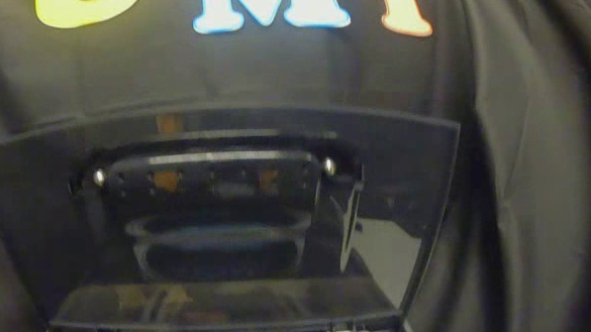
Need depth of the spot at x=19, y=244 from the camera. No need to be exact.
8 in
Need depth of the spot at x=384, y=283 from the camera. No need to be exact.
11 in
Need depth of the spot at x=190, y=40 from the camera. No need to be exact.
27 in
Need depth of the spot at x=224, y=314 from the camera. No need to be exact.
10 in
Need depth of the spot at x=63, y=258 from the camera. No need to be exact.
8 in
Need depth of the spot at x=380, y=293 from the camera. No need to be exact.
11 in
what depth is the spot at x=362, y=157 at
No need to be exact.
9 in
What's the spatial distance between the spot at x=224, y=314 and the spot at x=19, y=244? No need to be exact.
8 in
